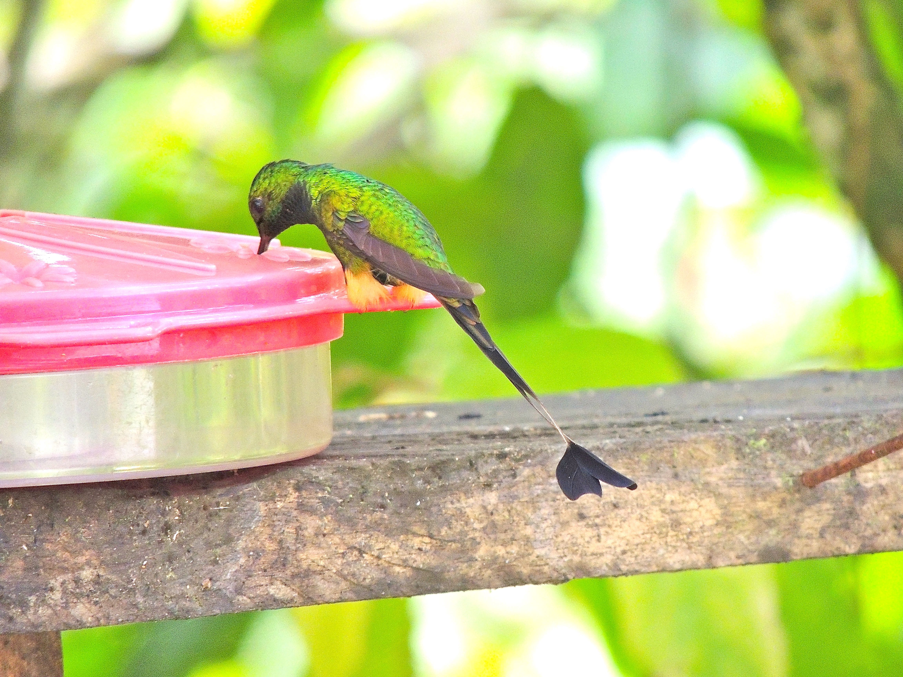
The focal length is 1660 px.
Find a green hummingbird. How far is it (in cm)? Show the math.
Pixel: (396, 271)
Edge pixels: (280, 160), (635, 487)
Span in the image = sqrt((635 - 280)**2 + (487 - 160)**2) = 483 px
Physical span ~ 11.6 cm
Depth = focal length * physical span / span in the image = 1660 * 11.6 / 483 = 39.9 cm
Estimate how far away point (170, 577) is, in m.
0.36
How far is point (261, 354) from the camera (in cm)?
36.7
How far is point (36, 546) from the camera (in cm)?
36.2
